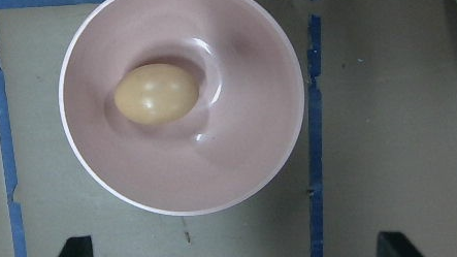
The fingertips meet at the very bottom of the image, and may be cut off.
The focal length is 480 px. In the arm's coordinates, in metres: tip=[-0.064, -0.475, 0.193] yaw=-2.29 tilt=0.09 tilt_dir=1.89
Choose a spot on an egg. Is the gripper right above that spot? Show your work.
Egg: at (156, 93)
Going straight down, the gripper lands at: (223, 110)
Offset right in the image ≈ -0.046 m
Offset up in the image ≈ 0.017 m
Image right, in the arm's axes = (cos(yaw), sin(yaw)) = (cos(-2.29), sin(-2.29)) = (-0.659, -0.752)
Image up, in the arm's axes = (-sin(yaw), cos(yaw)) = (0.752, -0.659)
Move = offset right × image right + offset up × image up = -0.046 × (-0.659, -0.752) + 0.017 × (0.752, -0.659) = (0.043, 0.023) m
Goal = tip + move = (-0.064, -0.475) + (0.043, 0.023) = (-0.021, -0.452) m
Distance to move = √(0.043² + 0.023²) = 0.049 m
Lined up (within 0.02 m)? 0.049 ≥ 0.02, so no
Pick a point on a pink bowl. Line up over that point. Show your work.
Pink bowl: at (199, 163)
Going straight down, the gripper lands at: (223, 110)
Offset right in the image ≈ -0.018 m
Offset up in the image ≈ -0.034 m
Image right, in the arm's axes = (cos(yaw), sin(yaw)) = (cos(-2.29), sin(-2.29)) = (-0.659, -0.752)
Image up, in the arm's axes = (-sin(yaw), cos(yaw)) = (0.752, -0.659)
Move = offset right × image right + offset up × image up = -0.018 × (-0.659, -0.752) + (-0.034) × (0.752, -0.659) = (-0.014, 0.036) m
Goal = tip + move = (-0.064, -0.475) + (-0.014, 0.036) = (-0.078, -0.439) m
Distance to move = √((-0.014)² + 0.036²) = 0.039 m
Already lined up (within 0.02 m)? 0.039 ≥ 0.02, so no
